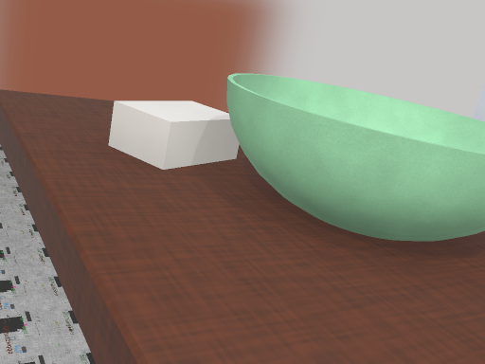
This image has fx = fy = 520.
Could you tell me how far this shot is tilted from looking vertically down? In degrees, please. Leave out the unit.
73

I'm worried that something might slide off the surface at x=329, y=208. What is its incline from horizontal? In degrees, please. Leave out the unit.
43

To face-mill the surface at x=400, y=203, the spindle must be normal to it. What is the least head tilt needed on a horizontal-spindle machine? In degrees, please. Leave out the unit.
34

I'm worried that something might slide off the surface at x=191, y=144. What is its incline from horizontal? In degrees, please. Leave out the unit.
90

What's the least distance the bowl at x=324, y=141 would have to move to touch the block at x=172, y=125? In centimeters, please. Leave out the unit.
1.8

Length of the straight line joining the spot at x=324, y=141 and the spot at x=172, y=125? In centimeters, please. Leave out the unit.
12.4

